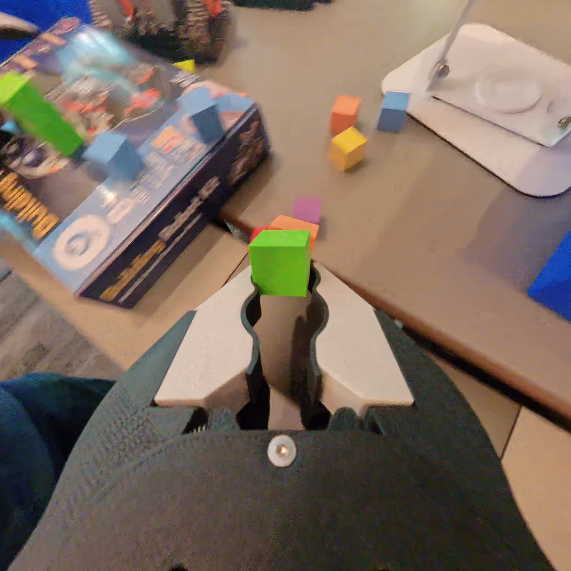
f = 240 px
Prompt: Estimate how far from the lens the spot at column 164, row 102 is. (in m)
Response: 0.234 m

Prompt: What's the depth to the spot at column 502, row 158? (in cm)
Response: 24.0 cm

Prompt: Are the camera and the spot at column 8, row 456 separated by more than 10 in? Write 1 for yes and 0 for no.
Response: 1

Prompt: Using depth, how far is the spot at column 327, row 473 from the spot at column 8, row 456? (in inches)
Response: 26.1 in

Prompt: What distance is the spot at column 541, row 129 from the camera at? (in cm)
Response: 24.2 cm

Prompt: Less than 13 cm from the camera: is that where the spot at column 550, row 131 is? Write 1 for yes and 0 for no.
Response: 0

